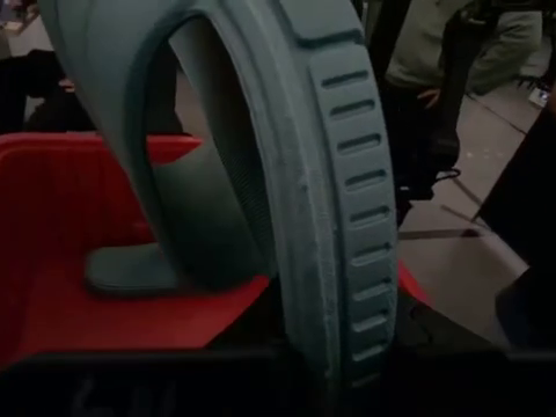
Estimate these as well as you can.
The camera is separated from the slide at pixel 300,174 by 6.4 centimetres.
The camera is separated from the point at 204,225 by 15.7 centimetres.
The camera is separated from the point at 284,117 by 6.4 centimetres.
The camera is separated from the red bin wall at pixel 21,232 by 49.3 centimetres.
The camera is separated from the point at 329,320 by 6.4 centimetres.
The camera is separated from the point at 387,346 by 6.5 centimetres.
